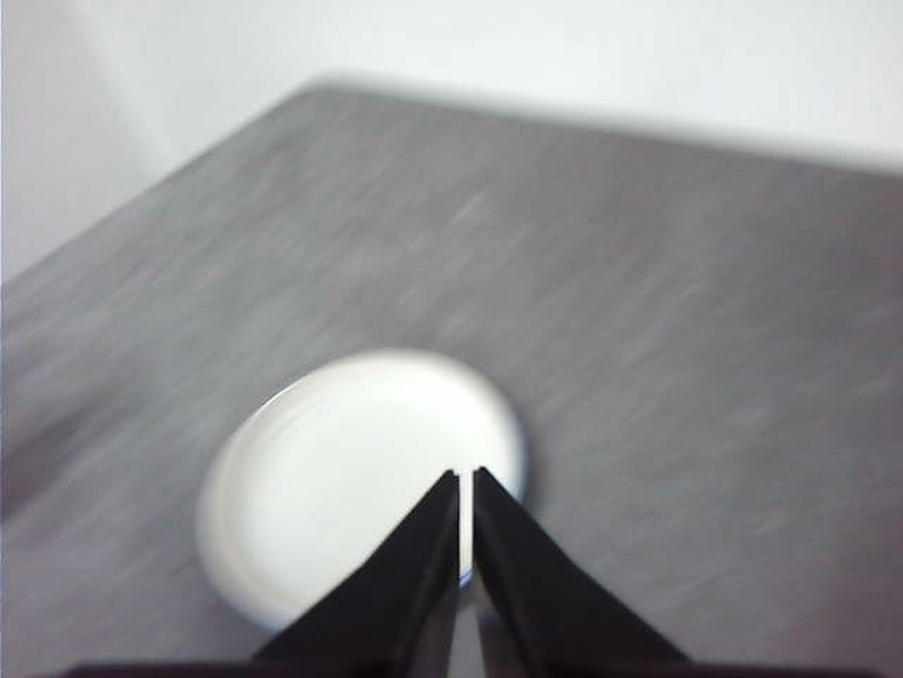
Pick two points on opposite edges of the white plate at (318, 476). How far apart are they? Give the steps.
True span ~ 24.1 cm
Opposite edges: (197, 523), (519, 437)
Span in the image = sqrt((519 - 197)**2 + (523 - 437)**2) = 333 px
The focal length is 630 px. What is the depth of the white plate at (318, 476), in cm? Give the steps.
Distance from the camera = focal length * true span / span in the image = 630 * 24.1 / 333 = 45.6 cm
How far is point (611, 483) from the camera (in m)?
0.430
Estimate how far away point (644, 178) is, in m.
0.688
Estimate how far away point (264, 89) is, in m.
1.056
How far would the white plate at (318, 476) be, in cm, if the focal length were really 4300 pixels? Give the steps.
Distance from the camera = focal length * true span / span in the image = 4300 * 24.1 / 333 = 311.2 cm
